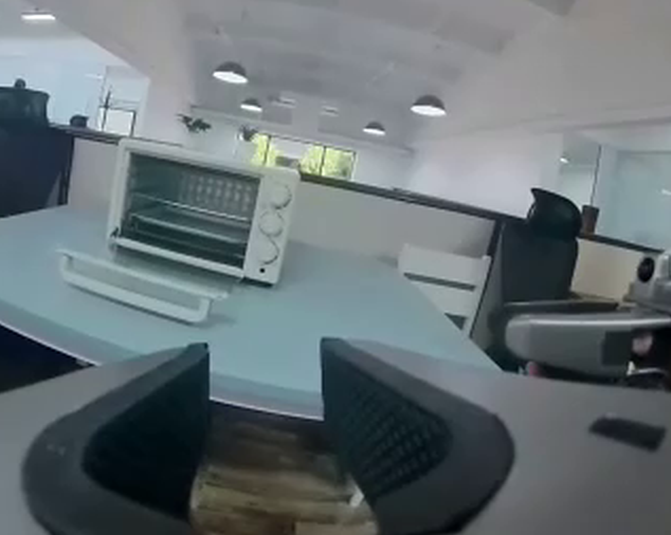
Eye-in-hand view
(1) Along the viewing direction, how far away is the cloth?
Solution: The camera can't see the cloth from here.
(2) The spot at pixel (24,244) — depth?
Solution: ~19.6 inches
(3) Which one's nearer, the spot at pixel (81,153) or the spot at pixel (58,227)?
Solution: the spot at pixel (58,227)
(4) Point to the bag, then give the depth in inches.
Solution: The camera can't see the bag from here.
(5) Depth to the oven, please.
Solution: ~34.6 inches
